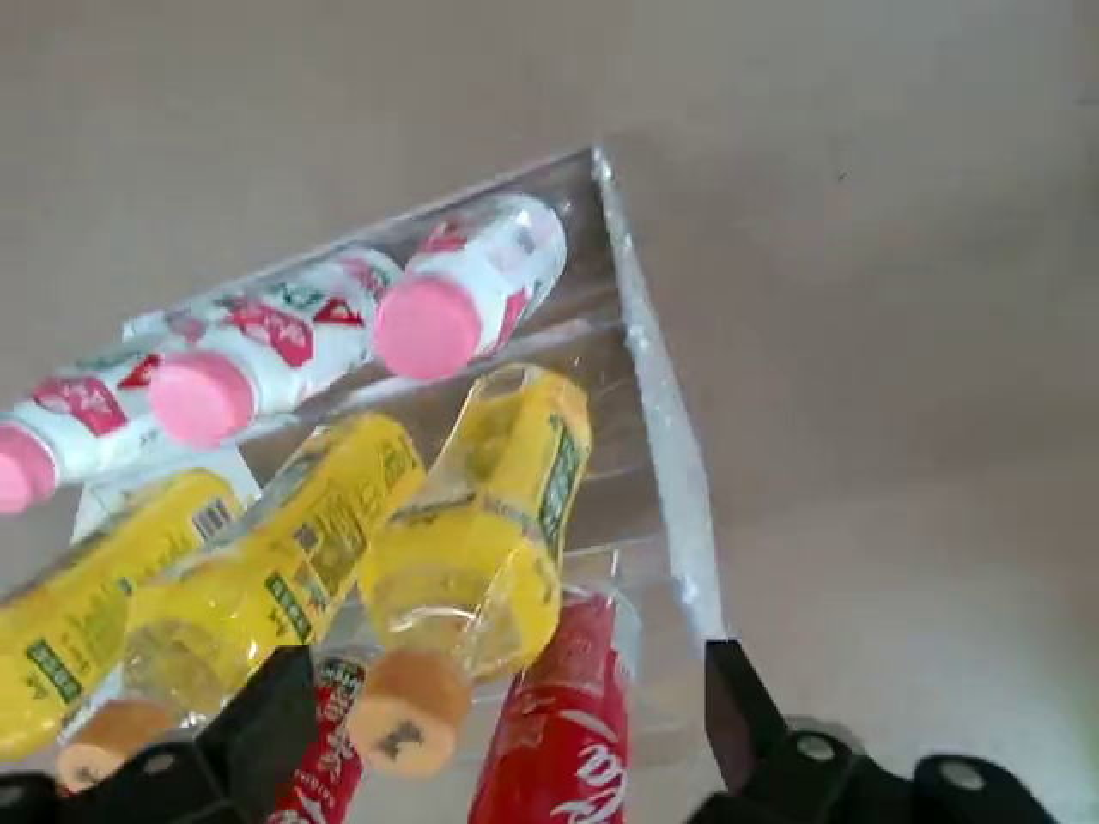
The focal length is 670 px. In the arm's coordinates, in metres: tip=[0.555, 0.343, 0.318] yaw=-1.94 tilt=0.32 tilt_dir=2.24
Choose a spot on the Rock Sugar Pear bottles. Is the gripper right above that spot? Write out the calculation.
Rock Sugar Pear bottles: pixel (481, 514)
Where the gripper would land: (618, 318)
Gap right in the picture: about -0.025 m
Gap up in the picture: about -0.002 m
Picture right, in the arm's axes = (cos(yaw), sin(yaw)) = (cos(-1.94), sin(-1.94)) = (-0.361, -0.933)
Picture up, in the arm's axes = (-sin(yaw), cos(yaw)) = (0.933, -0.361)
Move = gap right * picture right + gap up * picture up = -0.025 * (-0.361, -0.933) + (-0.002) * (0.933, -0.361) = (0.007, 0.024) m
Goal = tip + move = (0.555, 0.343) + (0.007, 0.024) = (0.562, 0.367) m
Length of the move = sqrt(0.007^2 + 0.024^2) = 0.025 m
Lined up (within 0.02 m)? 0.025 >= 0.02, so no
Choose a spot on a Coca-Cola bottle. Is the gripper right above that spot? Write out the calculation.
Coca-Cola bottle: pixel (560, 728)
Where the gripper would land: (618, 318)
Gap right in the picture: about 0.002 m
Gap up in the picture: about -0.075 m
Picture right, in the arm's axes = (cos(yaw), sin(yaw)) = (cos(-1.94), sin(-1.94)) = (-0.361, -0.933)
Picture up, in the arm's axes = (-sin(yaw), cos(yaw)) = (0.933, -0.361)
Move = gap right * picture right + gap up * picture up = 0.002 * (-0.361, -0.933) + (-0.075) * (0.933, -0.361) = (-0.071, 0.025) m
Goal = tip + move = (0.555, 0.343) + (-0.071, 0.025) = (0.484, 0.368) m
Length of the move = sqrt((-0.071)^2 + 0.025^2) = 0.075 m
Lined up (within 0.02 m)? 0.075 >= 0.02, so no
